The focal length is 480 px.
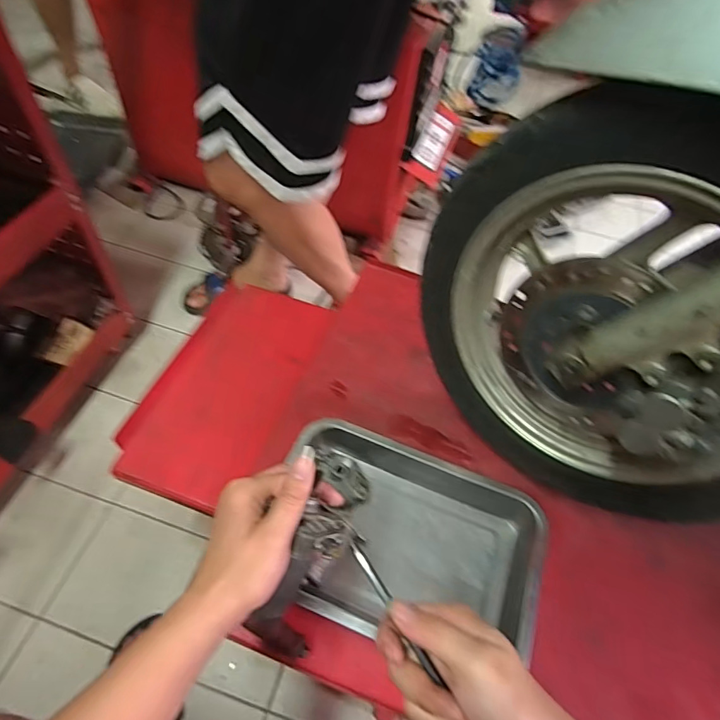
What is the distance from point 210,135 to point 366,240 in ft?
2.13

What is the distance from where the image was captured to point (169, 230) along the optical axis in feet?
4.25

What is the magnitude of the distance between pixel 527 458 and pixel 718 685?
0.29m

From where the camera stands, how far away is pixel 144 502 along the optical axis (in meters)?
0.90

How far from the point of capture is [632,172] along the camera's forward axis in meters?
0.40

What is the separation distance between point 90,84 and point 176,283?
0.85 m

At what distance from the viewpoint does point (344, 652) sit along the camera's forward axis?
48.9 centimetres

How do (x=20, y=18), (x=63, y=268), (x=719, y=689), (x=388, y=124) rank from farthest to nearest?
(x=20, y=18) > (x=388, y=124) > (x=63, y=268) > (x=719, y=689)

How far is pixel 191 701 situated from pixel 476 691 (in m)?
0.63

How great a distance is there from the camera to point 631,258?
1.519 feet

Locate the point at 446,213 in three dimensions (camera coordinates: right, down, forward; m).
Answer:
(0.096, -0.163, 0.533)

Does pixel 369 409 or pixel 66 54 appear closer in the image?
pixel 369 409

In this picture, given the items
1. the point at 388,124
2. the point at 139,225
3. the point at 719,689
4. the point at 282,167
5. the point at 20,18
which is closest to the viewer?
the point at 719,689

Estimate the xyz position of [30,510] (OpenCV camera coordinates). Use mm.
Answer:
(-586, 268, 848)

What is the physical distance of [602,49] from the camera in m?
0.35

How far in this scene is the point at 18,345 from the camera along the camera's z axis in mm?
873

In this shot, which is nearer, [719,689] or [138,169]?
[719,689]

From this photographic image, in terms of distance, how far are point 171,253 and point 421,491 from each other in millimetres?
1018

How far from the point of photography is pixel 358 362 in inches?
27.80

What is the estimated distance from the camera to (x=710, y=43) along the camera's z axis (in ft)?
0.98

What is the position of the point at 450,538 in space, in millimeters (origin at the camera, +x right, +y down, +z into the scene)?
(109, 216, 576)

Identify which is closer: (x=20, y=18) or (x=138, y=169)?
(x=138, y=169)

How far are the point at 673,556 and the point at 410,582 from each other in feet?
1.06
